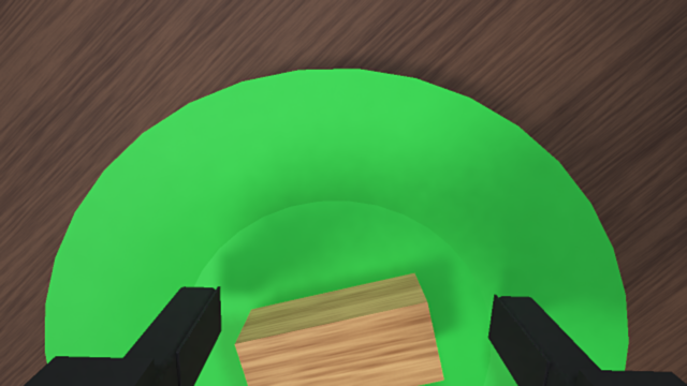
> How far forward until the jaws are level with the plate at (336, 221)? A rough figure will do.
about 0.02 metres
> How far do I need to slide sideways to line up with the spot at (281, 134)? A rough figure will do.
left 0.03 metres
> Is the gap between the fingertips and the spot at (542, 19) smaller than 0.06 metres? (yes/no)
no
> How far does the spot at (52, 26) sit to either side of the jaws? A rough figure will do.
left 0.12 metres
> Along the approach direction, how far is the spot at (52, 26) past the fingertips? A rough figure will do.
about 0.03 metres
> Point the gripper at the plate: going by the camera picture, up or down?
up
